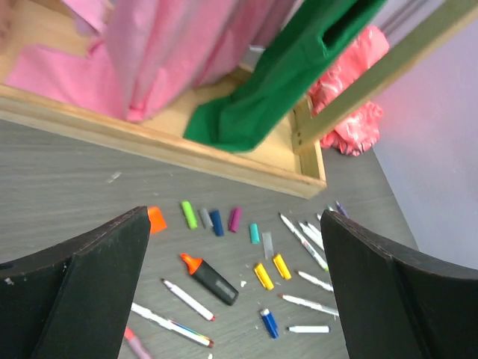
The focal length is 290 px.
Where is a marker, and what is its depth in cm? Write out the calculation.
Location: (181, 295)
Edges: (161, 279), (214, 320)
Apparent size = sqrt((214 - 161)**2 + (320 - 279)**2) = 67 px
Physical size ~ 8.8 cm
Distance = focal length * physical size / apparent size = 290 * 8.8 / 67 = 38.1 cm
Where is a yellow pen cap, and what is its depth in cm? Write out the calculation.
Location: (259, 269)
Edges: (257, 265), (270, 289)
Apparent size = sqrt((270 - 257)**2 + (289 - 265)**2) = 27 px
Physical size ~ 4.2 cm
Distance = focal length * physical size / apparent size = 290 * 4.2 / 27 = 45.1 cm
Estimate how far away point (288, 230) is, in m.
0.52
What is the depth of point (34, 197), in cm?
34.6
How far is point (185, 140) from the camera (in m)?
0.43
